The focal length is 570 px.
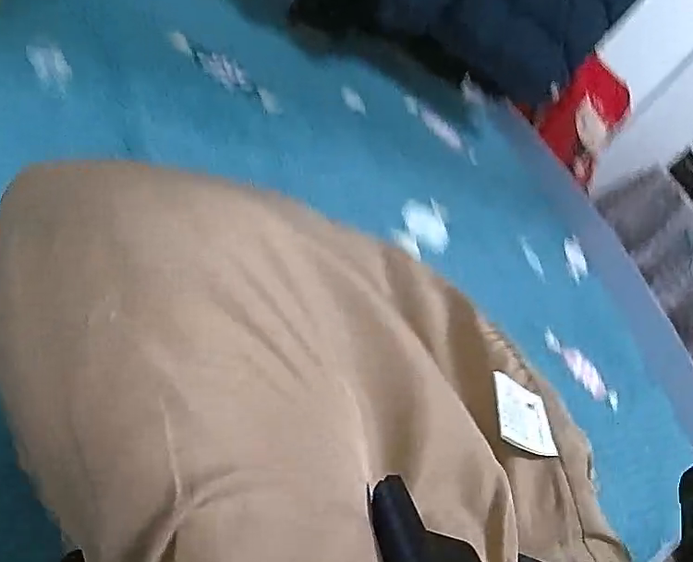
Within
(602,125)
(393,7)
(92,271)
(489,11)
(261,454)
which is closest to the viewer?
(261,454)

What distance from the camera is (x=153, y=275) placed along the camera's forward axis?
4.92 inches

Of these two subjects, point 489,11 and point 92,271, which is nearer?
point 92,271

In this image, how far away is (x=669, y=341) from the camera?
0.960m

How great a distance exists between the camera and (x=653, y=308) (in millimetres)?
999

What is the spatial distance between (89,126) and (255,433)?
443 mm

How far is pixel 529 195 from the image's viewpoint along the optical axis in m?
1.151

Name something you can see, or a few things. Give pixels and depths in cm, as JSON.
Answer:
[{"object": "tan padded jacket", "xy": [231, 362], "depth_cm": 11.2}]

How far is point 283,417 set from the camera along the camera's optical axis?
0.108m

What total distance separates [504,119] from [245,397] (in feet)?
4.441

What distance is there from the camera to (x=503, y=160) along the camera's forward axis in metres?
1.205

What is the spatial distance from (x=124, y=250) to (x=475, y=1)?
970 mm

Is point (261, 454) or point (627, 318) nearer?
point (261, 454)

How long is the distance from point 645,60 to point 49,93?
1.834 metres

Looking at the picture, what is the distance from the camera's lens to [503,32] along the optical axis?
954 millimetres

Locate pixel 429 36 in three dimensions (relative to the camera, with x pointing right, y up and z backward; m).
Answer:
(0.162, 0.453, -0.970)

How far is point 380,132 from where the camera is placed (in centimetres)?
86.8

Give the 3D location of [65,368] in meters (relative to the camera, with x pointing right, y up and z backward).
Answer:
(-0.058, -0.017, -0.105)
